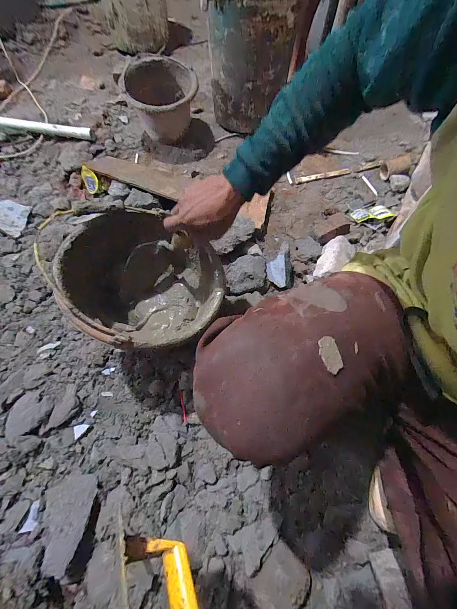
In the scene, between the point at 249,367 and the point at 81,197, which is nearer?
the point at 249,367

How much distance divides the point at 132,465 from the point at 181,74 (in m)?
1.113

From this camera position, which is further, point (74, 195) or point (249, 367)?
point (74, 195)

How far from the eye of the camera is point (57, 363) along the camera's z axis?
0.556m

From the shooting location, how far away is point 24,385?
0.529 meters

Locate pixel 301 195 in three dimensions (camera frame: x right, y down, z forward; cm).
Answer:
(24.1, -36.4, 85.6)

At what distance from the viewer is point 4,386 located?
0.529 m

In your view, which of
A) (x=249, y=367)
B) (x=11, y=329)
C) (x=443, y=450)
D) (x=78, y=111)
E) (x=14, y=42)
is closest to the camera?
(x=249, y=367)

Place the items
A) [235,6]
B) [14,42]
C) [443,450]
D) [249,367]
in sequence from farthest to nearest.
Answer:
[14,42] > [235,6] > [443,450] > [249,367]

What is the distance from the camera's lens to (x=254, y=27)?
70.4 centimetres

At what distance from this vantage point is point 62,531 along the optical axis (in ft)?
1.424

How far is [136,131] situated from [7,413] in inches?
37.14

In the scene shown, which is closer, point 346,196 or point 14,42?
point 346,196

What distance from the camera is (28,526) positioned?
44.2 centimetres

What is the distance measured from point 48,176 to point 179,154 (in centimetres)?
43.7

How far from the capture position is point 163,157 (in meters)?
0.890

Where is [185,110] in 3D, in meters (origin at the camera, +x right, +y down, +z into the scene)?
(-0.136, -0.617, 0.820)

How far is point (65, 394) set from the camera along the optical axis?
0.522 m

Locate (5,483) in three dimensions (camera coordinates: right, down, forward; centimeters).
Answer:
(-41.1, 33.1, 47.6)

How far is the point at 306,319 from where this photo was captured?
22.6cm

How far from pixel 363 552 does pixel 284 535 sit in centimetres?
14.5

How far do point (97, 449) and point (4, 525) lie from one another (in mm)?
170

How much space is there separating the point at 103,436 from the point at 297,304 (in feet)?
1.589
